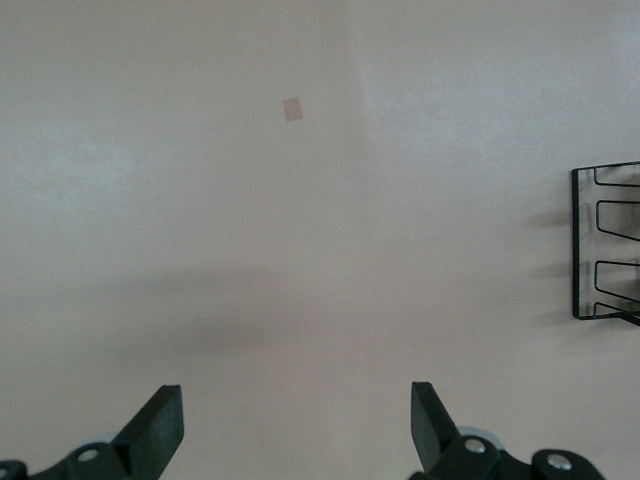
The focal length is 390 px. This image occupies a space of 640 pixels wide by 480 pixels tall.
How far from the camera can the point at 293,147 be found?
556 mm

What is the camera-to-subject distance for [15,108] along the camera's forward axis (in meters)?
0.552

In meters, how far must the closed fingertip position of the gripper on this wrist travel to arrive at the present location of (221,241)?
0.441

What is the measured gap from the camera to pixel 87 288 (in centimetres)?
58.9

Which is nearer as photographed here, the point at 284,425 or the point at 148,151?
the point at 148,151

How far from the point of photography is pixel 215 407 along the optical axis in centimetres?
61.4

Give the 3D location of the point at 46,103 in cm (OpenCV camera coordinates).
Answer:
(-39.6, -20.2, 55.0)

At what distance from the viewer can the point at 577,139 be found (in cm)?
55.1

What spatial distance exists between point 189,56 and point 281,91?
13.7cm

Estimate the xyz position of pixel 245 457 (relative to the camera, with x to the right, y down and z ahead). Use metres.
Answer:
(-0.126, 0.347, 0.626)

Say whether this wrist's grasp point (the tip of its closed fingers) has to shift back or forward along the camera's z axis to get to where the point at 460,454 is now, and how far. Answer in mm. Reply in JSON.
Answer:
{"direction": "back", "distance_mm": 63}

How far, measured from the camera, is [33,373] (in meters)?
0.609

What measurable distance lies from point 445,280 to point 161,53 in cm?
52.4

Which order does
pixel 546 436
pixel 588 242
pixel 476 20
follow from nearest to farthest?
pixel 476 20 < pixel 588 242 < pixel 546 436

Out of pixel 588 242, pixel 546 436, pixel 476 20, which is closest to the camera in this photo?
pixel 476 20

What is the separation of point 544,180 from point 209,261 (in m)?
0.507

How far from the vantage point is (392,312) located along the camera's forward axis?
59.0cm

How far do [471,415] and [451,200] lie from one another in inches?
13.50

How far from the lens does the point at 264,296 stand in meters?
0.588

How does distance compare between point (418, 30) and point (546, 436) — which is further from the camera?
point (546, 436)

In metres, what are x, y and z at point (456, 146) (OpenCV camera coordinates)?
(0.191, -0.140, 0.554)

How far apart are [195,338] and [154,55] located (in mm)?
417

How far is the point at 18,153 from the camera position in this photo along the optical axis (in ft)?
1.839

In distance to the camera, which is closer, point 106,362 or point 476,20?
point 476,20

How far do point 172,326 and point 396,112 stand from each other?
0.462 meters

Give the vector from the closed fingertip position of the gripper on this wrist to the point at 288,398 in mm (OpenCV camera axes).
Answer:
(-44, 181, 447)

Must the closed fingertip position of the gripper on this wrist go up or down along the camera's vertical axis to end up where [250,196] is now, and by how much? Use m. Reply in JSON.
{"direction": "up", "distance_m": 0.132}
